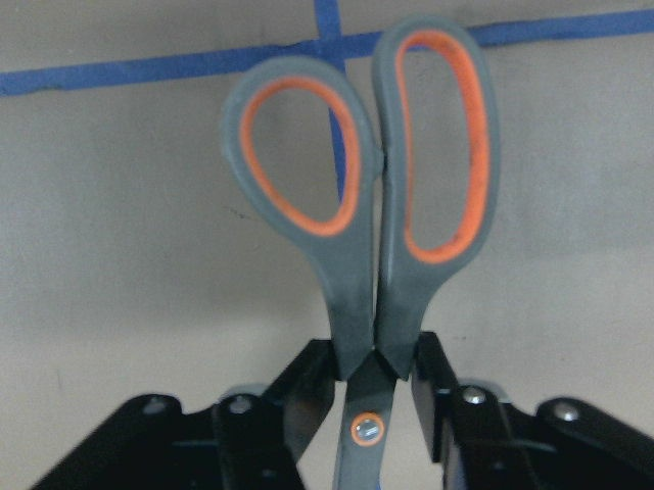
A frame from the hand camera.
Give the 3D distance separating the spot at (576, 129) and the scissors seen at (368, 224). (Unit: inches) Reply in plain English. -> It's about 5.8 inches.
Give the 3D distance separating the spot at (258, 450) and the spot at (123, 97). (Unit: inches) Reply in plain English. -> It's about 7.2 inches.
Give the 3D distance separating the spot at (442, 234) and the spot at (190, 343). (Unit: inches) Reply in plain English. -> It's about 5.2 inches.
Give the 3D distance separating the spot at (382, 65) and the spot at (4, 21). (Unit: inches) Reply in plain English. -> It's about 6.9 inches.
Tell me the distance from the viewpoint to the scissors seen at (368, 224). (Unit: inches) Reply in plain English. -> About 5.2 inches.
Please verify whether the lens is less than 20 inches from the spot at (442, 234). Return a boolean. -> true
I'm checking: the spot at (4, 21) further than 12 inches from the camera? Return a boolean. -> false
